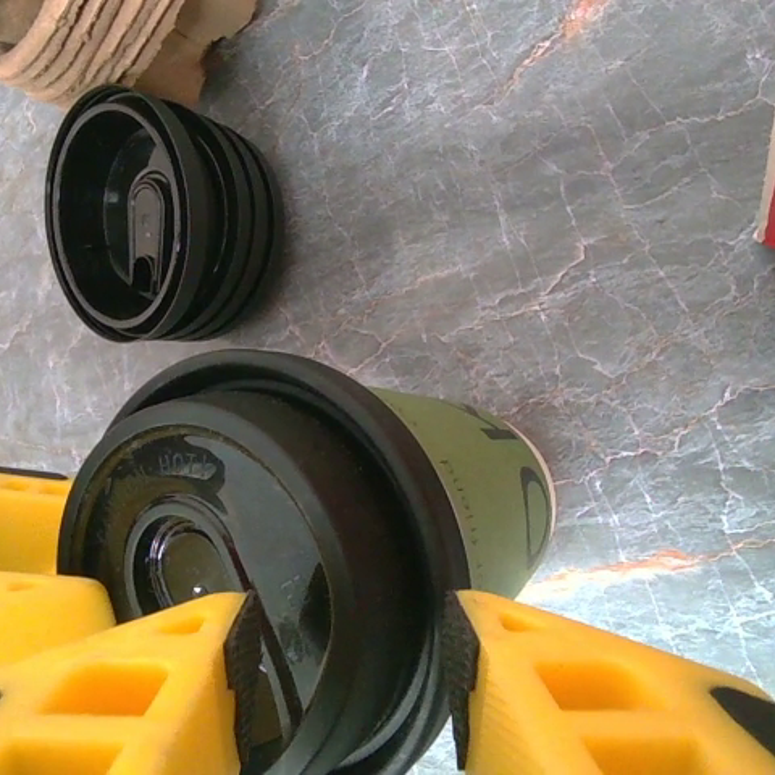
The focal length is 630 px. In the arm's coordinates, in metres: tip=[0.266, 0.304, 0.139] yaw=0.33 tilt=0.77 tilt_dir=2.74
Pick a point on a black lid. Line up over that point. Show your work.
Black lid: pixel (262, 549)
Where the gripper would land: (366, 612)
Gap right in the image ≈ -0.021 m
Gap up in the image ≈ 0.007 m
Image right, in the arm's axes = (cos(yaw), sin(yaw)) = (cos(0.33), sin(0.33)) = (0.946, 0.324)
Image up, in the arm's axes = (-sin(yaw), cos(yaw)) = (-0.324, 0.946)
Move = gap right × image right + gap up × image up = -0.021 × (0.946, 0.324) + 0.007 × (-0.324, 0.946) = (-0.022, 0.000) m
Target = tip + move = (0.266, 0.304) + (-0.022, 0.000) = (0.244, 0.304) m
Distance to move = √((-0.022)² + 0.000²) = 0.022 m
Lined up before moving (within 0.02 m)? 0.022 ≥ 0.02, so no
